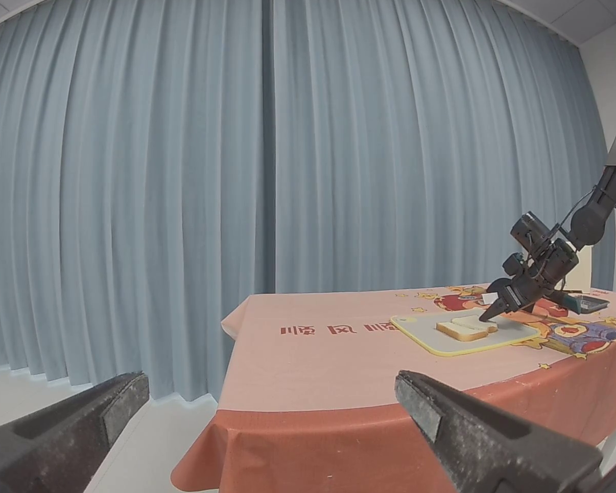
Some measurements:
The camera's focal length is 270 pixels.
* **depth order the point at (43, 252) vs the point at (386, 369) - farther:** point at (43, 252)
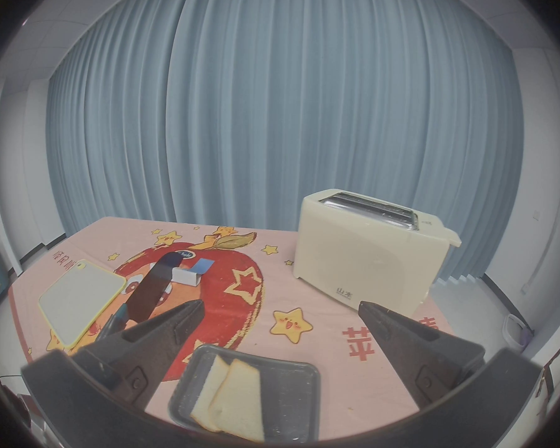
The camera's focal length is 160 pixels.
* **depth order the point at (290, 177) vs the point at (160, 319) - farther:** point at (290, 177)
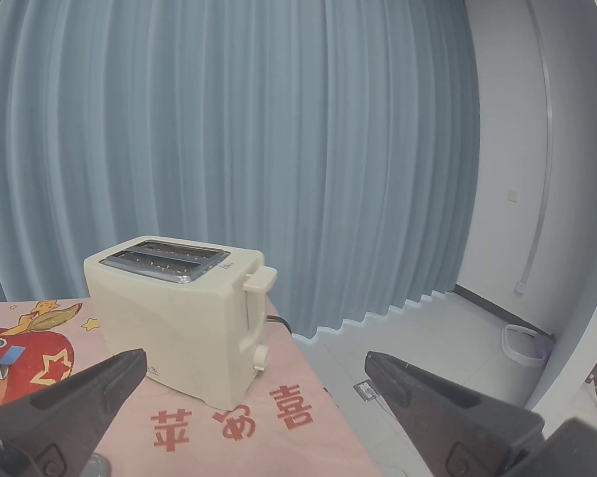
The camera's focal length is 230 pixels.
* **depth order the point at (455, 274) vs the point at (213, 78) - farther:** point at (455, 274)
